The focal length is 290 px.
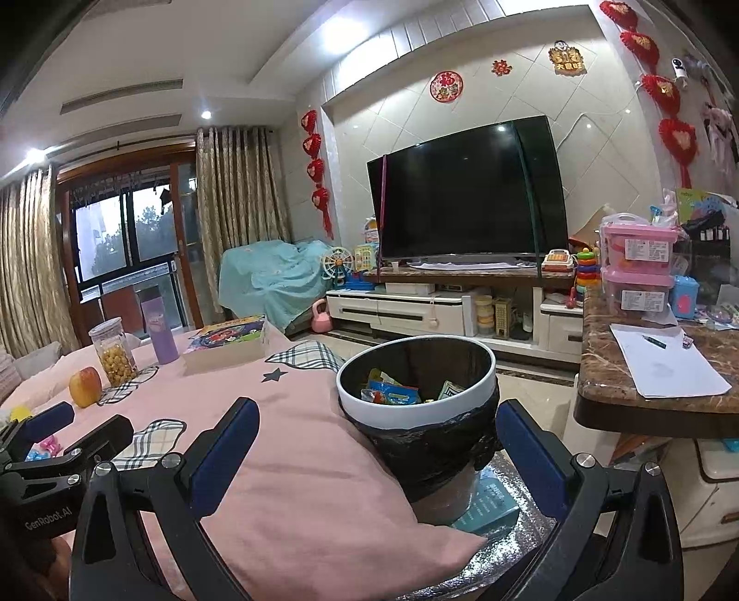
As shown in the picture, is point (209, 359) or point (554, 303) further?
point (554, 303)

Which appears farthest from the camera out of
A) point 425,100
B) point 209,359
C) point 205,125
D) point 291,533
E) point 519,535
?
point 205,125

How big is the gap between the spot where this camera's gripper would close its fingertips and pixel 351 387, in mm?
248

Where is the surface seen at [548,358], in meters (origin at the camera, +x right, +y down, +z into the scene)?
(0.777, 0.185, 1.100)

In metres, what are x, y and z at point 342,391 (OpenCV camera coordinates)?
(-0.038, 0.083, 0.313)

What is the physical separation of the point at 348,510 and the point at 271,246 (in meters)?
2.626

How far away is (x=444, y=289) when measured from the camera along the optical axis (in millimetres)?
1596

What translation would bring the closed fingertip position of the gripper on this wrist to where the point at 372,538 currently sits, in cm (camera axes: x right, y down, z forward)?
(-0.4, 12.0, 2.8)

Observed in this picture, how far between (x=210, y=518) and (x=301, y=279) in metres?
2.030

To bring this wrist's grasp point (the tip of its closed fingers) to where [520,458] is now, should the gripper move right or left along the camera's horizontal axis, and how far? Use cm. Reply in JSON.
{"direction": "right", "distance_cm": 4.9}

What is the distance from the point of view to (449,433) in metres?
0.256

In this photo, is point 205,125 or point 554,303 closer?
point 554,303

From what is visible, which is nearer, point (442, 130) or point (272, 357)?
point (272, 357)

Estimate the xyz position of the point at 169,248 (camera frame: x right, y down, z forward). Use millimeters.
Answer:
(-2879, -967, 3130)

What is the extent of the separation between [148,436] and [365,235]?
2087 mm

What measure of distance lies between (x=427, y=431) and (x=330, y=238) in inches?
91.38

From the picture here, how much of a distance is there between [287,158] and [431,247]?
7.029 feet

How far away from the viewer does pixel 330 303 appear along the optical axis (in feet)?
7.050

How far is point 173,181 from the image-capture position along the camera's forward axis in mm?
2105

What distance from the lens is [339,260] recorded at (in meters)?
2.135

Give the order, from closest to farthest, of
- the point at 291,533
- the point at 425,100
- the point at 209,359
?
the point at 291,533, the point at 209,359, the point at 425,100

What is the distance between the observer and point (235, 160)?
2.365m

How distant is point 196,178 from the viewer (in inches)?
84.90

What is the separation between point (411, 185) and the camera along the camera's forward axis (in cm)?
155.1

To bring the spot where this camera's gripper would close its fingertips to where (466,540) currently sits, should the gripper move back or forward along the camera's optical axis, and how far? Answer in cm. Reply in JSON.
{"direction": "forward", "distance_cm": 3.2}

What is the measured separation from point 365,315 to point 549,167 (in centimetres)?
142.9

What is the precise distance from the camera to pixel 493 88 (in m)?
1.150
